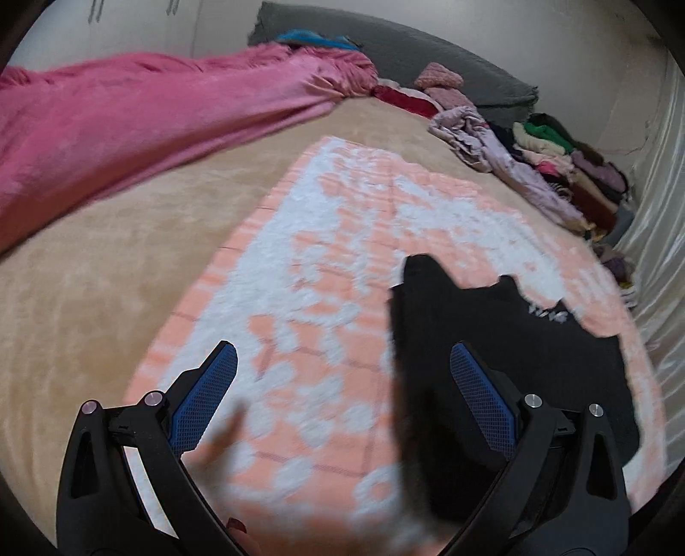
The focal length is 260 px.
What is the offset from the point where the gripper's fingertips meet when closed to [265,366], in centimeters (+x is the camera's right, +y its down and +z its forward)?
(-4.9, 2.6, 2.5)

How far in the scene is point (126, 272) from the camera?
17.1 cm

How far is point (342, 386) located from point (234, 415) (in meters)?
0.071

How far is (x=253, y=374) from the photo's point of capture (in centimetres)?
15.0

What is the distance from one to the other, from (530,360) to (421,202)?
0.274 metres

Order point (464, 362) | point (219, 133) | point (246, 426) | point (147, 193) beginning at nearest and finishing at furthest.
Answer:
1. point (464, 362)
2. point (246, 426)
3. point (147, 193)
4. point (219, 133)

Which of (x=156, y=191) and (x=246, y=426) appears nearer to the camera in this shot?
(x=246, y=426)

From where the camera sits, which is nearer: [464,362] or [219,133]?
[464,362]

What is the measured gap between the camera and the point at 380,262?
25.4 cm

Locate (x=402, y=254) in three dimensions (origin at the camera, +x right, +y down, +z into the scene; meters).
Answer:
(0.064, -0.019, 0.276)

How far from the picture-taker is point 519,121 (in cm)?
138.3

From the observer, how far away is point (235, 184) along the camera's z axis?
11.82 inches

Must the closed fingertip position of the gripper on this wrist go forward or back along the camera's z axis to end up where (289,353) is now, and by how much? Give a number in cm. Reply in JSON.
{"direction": "forward", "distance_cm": 3.6}

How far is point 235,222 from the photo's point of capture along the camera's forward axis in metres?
0.244

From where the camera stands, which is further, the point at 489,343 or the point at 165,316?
the point at 489,343

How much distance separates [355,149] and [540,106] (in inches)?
78.13

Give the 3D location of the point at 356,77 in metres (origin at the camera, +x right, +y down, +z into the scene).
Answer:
(0.070, -0.946, 1.021)

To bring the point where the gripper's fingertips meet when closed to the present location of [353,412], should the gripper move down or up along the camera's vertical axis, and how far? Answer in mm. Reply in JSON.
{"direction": "down", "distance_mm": 54}

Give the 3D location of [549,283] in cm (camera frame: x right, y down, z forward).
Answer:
(33.7, 1.9, 33.2)

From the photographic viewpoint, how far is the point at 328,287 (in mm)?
214

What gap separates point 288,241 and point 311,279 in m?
0.051

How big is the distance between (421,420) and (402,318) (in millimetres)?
77

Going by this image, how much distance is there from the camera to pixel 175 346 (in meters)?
0.146

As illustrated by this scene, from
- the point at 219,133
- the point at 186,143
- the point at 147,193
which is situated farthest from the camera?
the point at 219,133

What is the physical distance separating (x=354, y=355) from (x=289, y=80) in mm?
599

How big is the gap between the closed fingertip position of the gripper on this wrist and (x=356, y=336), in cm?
6.1

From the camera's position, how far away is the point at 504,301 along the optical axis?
0.730 feet
